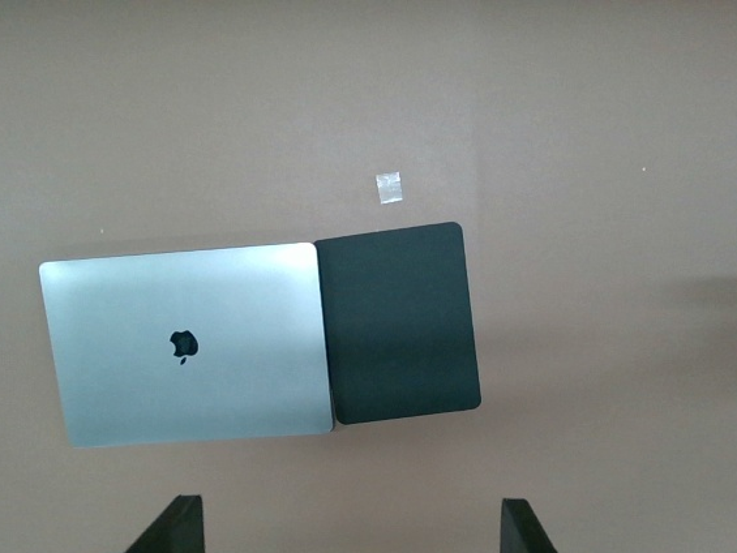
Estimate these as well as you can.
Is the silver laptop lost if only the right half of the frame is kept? Yes.
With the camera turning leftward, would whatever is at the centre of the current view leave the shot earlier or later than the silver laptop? Earlier.
